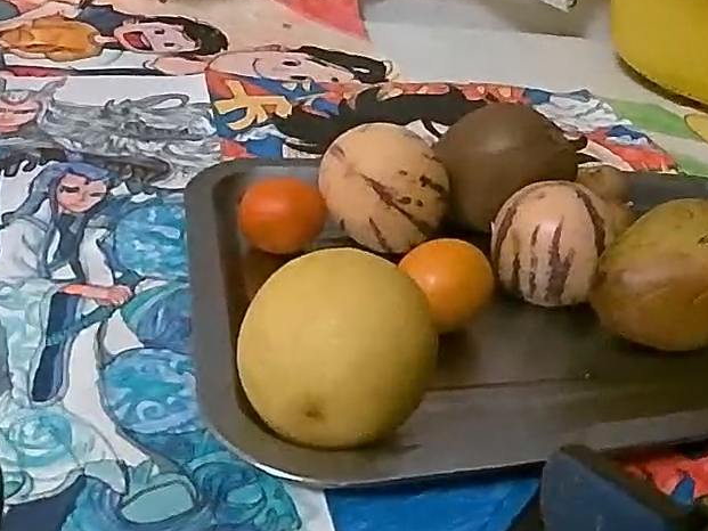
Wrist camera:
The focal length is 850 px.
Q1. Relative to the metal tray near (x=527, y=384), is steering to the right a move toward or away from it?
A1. Toward.

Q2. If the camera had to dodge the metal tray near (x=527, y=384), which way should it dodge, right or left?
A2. Left.

